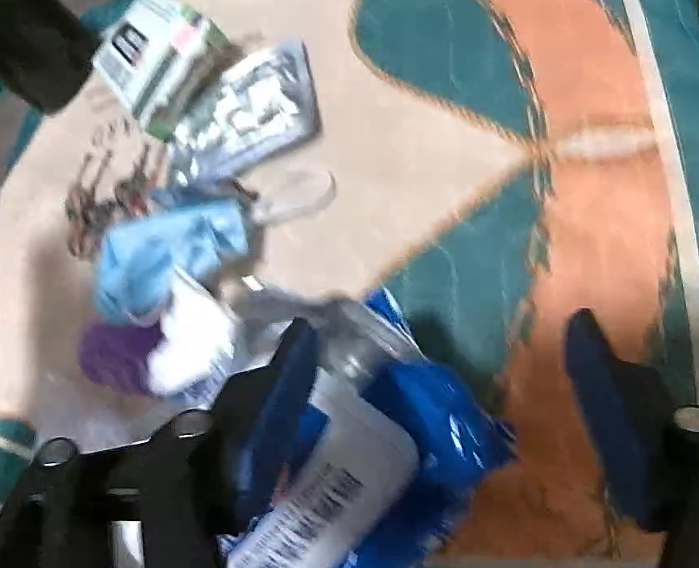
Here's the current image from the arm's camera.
the surface at x=94, y=366 to the surface at x=590, y=39 straight line	272 millimeters.
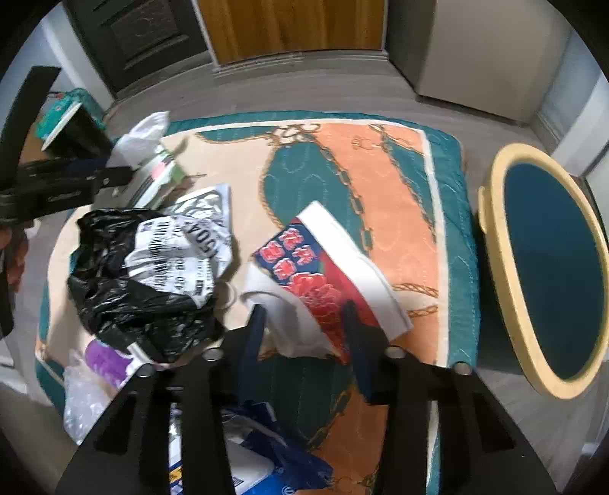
the surface at x=269, y=346 to the surface at x=289, y=449 straight line	68 millimeters.
